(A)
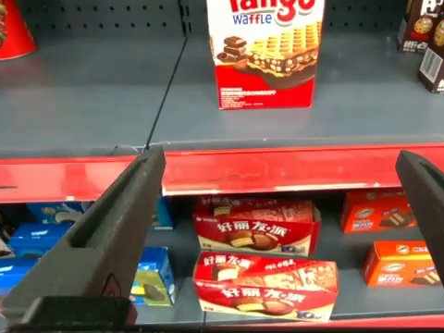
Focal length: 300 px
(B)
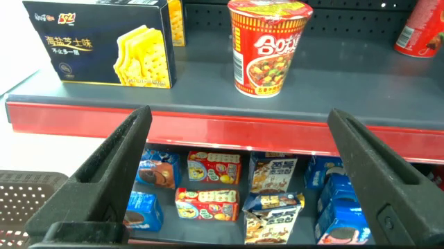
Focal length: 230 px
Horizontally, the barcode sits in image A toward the right.
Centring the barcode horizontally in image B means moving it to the left.
